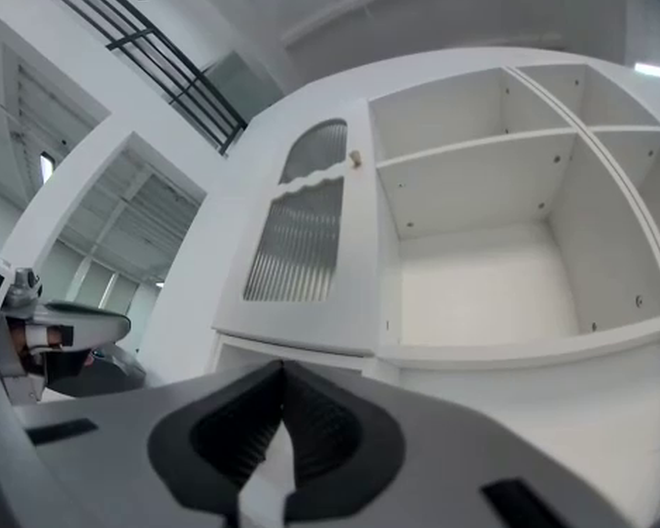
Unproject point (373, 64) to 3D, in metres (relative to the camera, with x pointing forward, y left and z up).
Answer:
(1.397, -0.453, 1.681)

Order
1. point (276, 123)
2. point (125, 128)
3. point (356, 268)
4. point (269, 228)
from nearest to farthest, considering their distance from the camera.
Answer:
1. point (356, 268)
2. point (269, 228)
3. point (125, 128)
4. point (276, 123)

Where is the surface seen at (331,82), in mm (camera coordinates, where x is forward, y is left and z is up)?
(1576, -82, 1654)

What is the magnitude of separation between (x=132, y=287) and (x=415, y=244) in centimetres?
597.7

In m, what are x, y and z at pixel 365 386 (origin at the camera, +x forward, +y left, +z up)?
(0.085, -0.016, -0.052)

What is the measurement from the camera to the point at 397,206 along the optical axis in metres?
0.45

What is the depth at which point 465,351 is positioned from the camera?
19.9cm

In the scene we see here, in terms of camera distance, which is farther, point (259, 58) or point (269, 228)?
point (259, 58)

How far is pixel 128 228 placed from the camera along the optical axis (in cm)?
226.2

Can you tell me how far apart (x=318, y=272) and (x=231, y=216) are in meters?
0.98

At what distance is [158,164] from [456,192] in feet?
6.22

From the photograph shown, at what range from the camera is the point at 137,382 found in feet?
1.51

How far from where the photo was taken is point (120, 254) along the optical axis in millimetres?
2923

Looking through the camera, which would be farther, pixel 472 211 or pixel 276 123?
pixel 276 123

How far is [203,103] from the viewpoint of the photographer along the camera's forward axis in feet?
5.59

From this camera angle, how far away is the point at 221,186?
1.43m

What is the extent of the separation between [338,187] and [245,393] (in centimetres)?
36.5

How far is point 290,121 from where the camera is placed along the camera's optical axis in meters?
1.45

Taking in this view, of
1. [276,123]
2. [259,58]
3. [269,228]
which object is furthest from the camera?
[259,58]

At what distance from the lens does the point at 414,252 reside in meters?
0.53

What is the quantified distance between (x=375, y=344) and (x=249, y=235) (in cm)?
33.2

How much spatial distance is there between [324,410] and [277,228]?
366 millimetres

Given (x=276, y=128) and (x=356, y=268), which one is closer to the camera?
(x=356, y=268)
